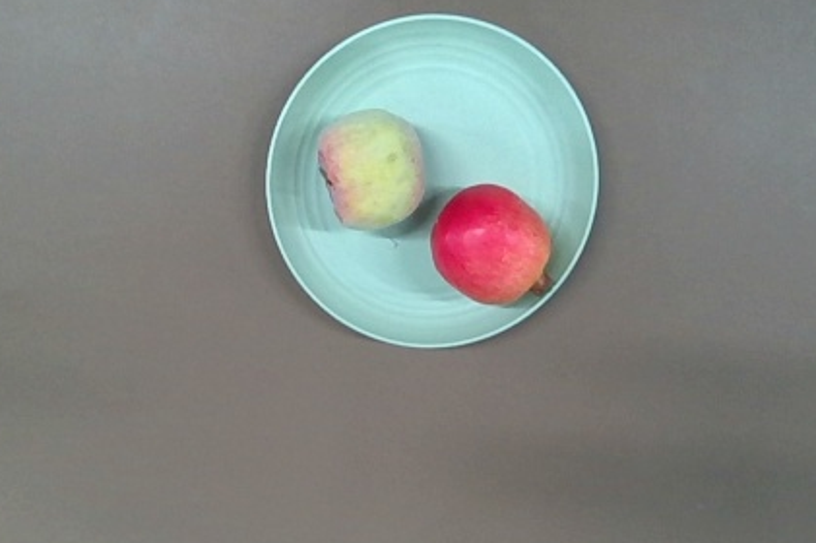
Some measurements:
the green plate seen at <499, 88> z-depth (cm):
51
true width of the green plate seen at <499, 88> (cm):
23
